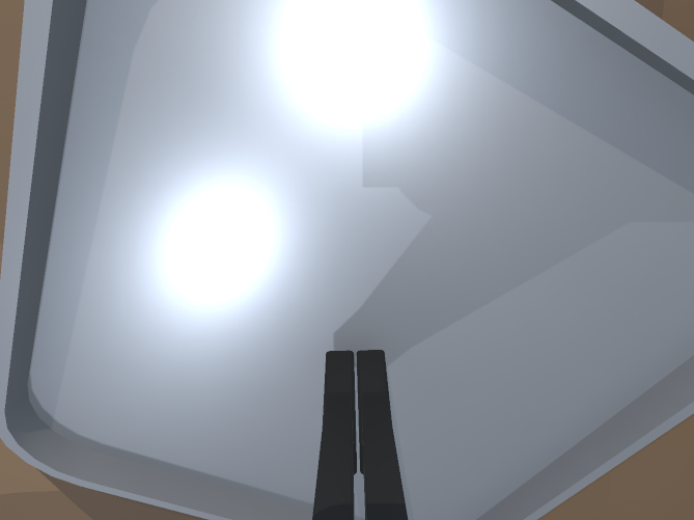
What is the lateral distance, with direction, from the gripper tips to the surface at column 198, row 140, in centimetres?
Maybe 3.7cm left.
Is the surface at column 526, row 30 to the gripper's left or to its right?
For the surface at column 526, row 30, it's right.
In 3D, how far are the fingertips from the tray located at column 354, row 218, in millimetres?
The gap is 49mm.
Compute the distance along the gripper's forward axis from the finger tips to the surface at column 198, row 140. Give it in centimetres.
Estimated 0.8cm.
